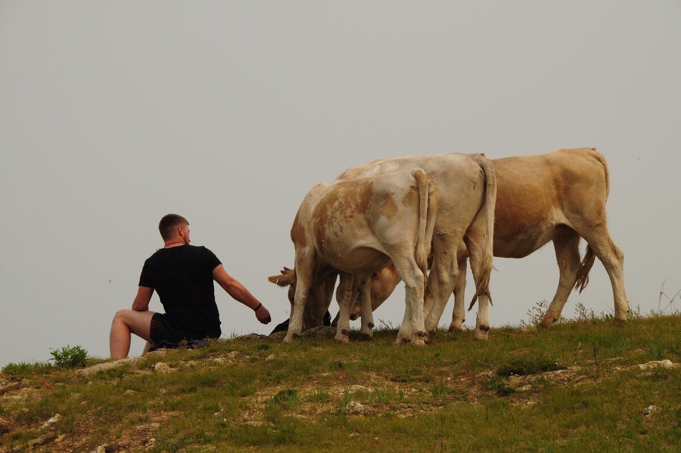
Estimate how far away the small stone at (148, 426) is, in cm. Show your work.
Opposite edges: (136, 426), (159, 425)
Physical size: about 23.6 cm
Apparent size = sqrt((159 - 136)^2 + (426 - 425)^2) = 23 px
Focal length: about 1550 px
Depth = focal length * physical size / apparent size = 1550 * 23.6 / 23 = 1590.4 cm
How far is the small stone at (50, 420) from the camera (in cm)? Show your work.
Opposite edges: (41, 428), (60, 414)
Physical size: about 24.8 cm
Apparent size = sqrt((60 - 41)^2 + (428 - 414)^2) = 24 px
Depth = focal length * physical size / apparent size = 1550 * 24.8 / 24 = 1601.7 cm
